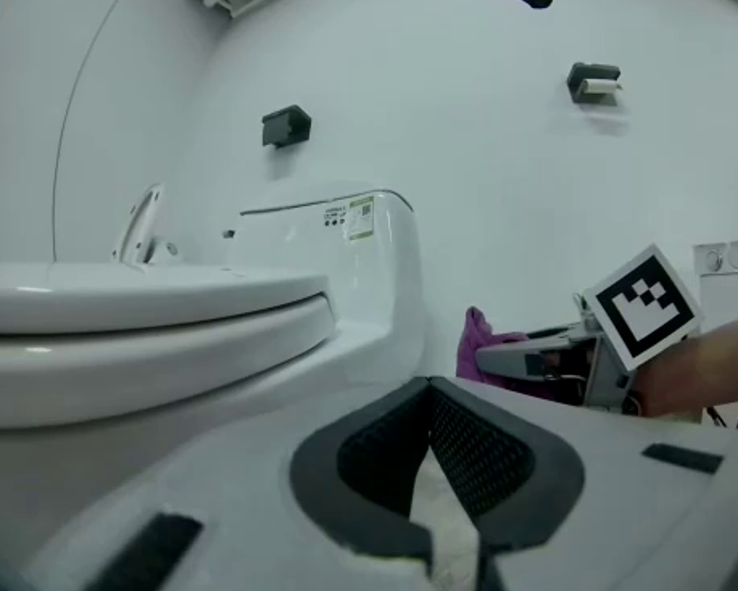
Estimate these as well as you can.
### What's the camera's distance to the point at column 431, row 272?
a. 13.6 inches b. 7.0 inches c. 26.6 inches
c. 26.6 inches

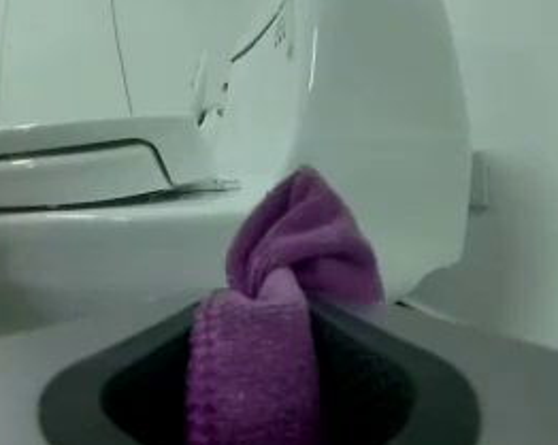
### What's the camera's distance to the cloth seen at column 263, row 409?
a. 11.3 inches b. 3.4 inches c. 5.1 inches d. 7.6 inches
b. 3.4 inches

